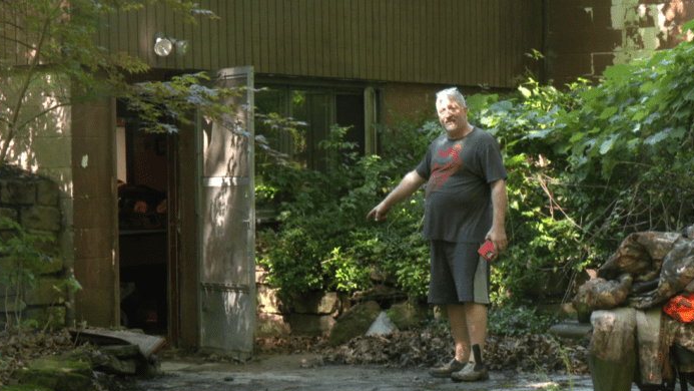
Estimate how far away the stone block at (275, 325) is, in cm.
1130.5
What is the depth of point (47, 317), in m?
9.453
